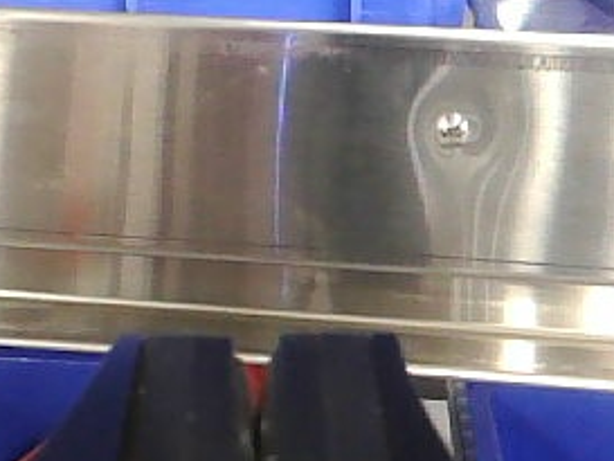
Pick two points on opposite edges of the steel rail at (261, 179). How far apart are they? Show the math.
Physical span ≈ 9.1 cm
Edges: (253, 345), (269, 24)
Span in the image = √((269 - 253)² + (345 - 24)²) = 321 px
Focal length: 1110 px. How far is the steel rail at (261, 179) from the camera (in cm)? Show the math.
Distance from the camera = focal length × physical span / span in the image = 1110 × 9.1 / 321 = 31.5 cm
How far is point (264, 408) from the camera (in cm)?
9.7
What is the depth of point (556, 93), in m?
0.29
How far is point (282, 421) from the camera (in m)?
0.09
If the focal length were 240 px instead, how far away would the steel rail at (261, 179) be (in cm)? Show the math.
Distance from the camera = focal length × physical span / span in the image = 240 × 9.1 / 321 = 6.8 cm
